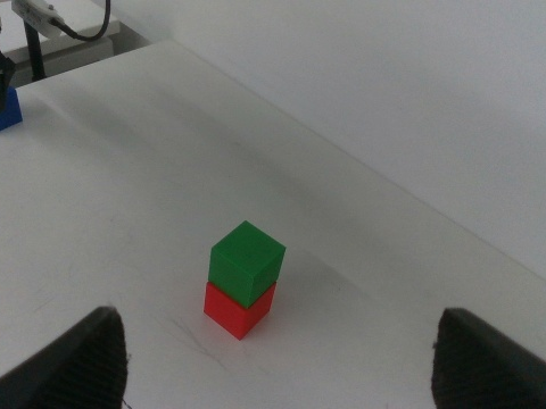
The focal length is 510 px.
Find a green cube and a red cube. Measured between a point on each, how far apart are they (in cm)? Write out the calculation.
Green cube: at (247, 255), depth: about 47.0 cm
Red cube: at (237, 318), depth: about 51.5 cm
Offset in the image plane: about 6.9 cm
Depth offset = 51.5 - 47.0 = 4.5 cm
Total distance = sqrt(offset in the image plane^2 + depth offset^2) = sqrt(6.9^2 + 4.5^2) = 8.2 cm
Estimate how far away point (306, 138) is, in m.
0.79
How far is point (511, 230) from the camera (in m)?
0.65
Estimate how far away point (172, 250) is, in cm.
59.7
